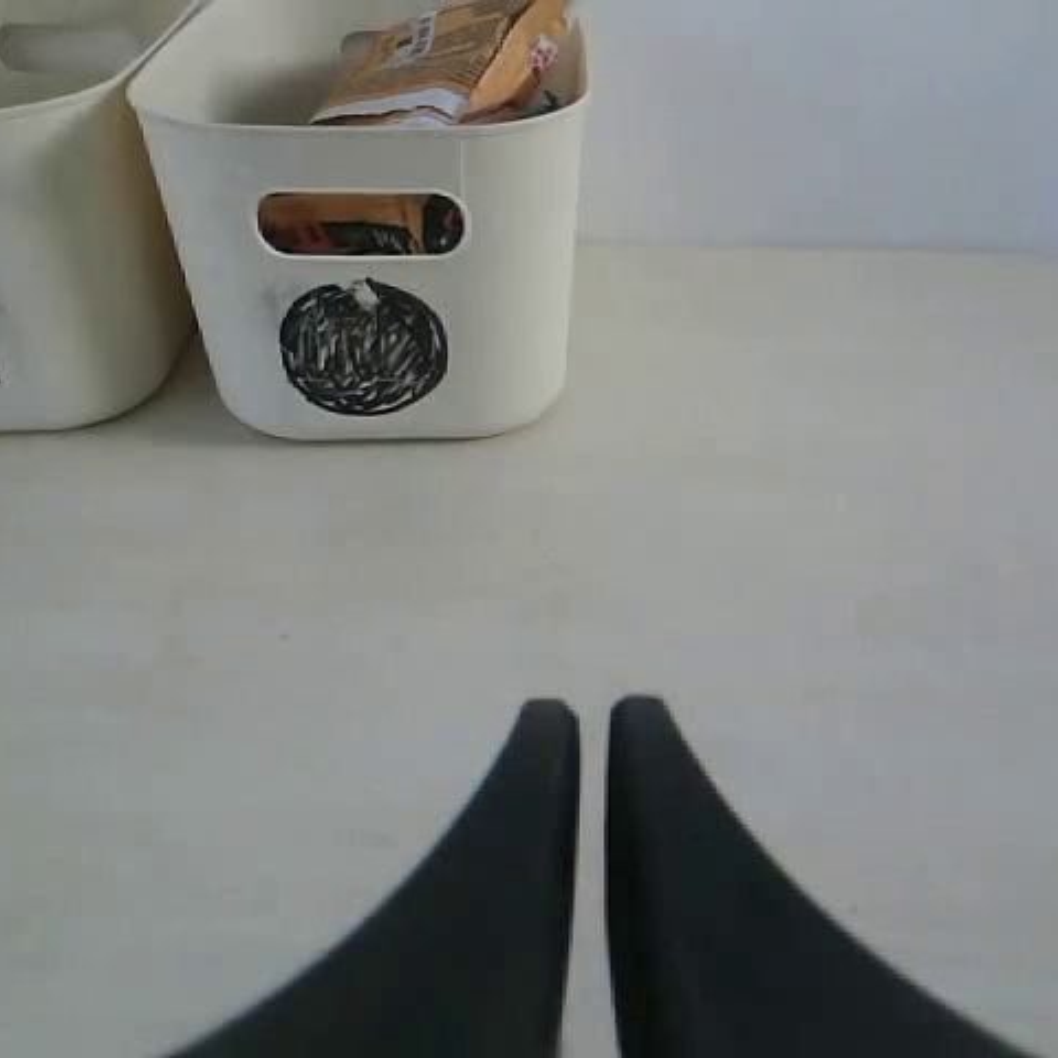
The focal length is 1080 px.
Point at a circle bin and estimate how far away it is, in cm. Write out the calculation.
Position in the image: (503, 265)
Edges: (170, 220), (576, 220)
Size in pixels = 576 − 170 = 406 px
True size ≈ 15.8 cm
Depth = focal length × true size / size in pixels = 1080 × 15.8 / 406 = 42.0 cm
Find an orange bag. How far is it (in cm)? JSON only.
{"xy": [446, 54], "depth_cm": 49.3}
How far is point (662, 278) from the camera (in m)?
0.64
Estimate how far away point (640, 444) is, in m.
0.49
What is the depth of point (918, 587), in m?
0.41
